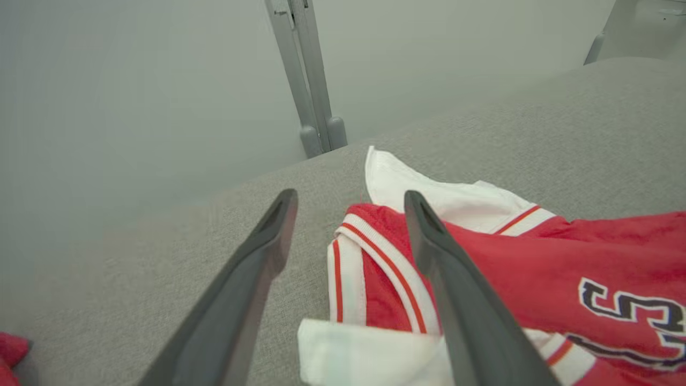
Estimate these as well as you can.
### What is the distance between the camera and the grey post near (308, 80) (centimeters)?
It's roughly 53.5 centimeters from the lens.

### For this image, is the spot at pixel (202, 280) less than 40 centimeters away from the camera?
yes

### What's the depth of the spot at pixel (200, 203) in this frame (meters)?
Its depth is about 0.288 meters.

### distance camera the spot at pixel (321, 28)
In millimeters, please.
480 millimeters.

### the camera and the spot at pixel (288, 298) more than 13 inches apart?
no

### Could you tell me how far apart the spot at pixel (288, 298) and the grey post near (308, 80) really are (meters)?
roughly 0.457 meters

